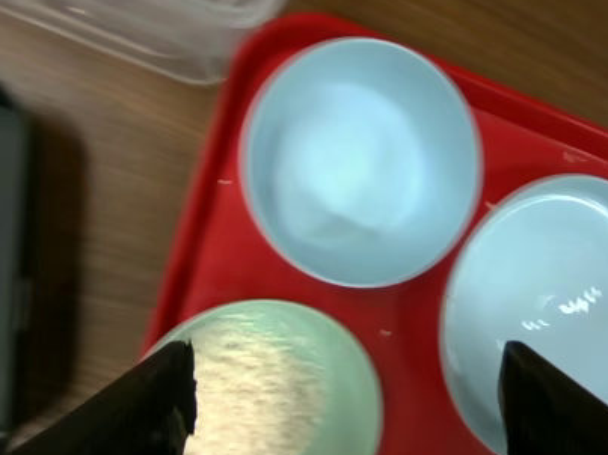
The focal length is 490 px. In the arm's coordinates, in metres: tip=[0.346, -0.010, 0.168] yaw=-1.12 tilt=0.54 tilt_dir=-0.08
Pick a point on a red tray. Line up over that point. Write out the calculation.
Red tray: at (227, 268)
Where the gripper would land: (253, 258)
Gap right in the picture ≈ -0.014 m
Gap up in the picture ≈ -0.006 m
Picture right, in the arm's axes = (cos(yaw), sin(yaw)) = (cos(-1.12), sin(-1.12)) = (0.436, -0.900)
Picture up, in the arm's axes = (-sin(yaw), cos(yaw)) = (0.900, 0.436)
Move = gap right * picture right + gap up * picture up = -0.014 * (0.436, -0.900) + (-0.006) * (0.900, 0.436) = (-0.012, 0.010) m
Goal = tip + move = (0.346, -0.010) + (-0.012, 0.010) = (0.334, 0.000) m
Distance to move = sqrt((-0.012)^2 + 0.010^2) = 0.016 m
Already lined up (within 0.02 m)? 0.016 < 0.02, so yes
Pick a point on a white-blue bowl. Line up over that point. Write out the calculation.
White-blue bowl: at (361, 146)
Where the gripper would land: (253, 258)
Gap right in the picture ≈ 0.060 m
Gap up in the picture ≈ 0.062 m
Picture right, in the arm's axes = (cos(yaw), sin(yaw)) = (cos(-1.12), sin(-1.12)) = (0.436, -0.900)
Picture up, in the arm's axes = (-sin(yaw), cos(yaw)) = (0.900, 0.436)
Move = gap right * picture right + gap up * picture up = 0.060 * (0.436, -0.900) + 0.062 * (0.900, 0.436) = (0.082, -0.027) m
Goal = tip + move = (0.346, -0.010) + (0.082, -0.027) = (0.428, -0.037) m
Distance to move = sqrt(0.082^2 + (-0.027)^2) = 0.086 m
Already lined up (within 0.02 m)? 0.086 >= 0.02, so no
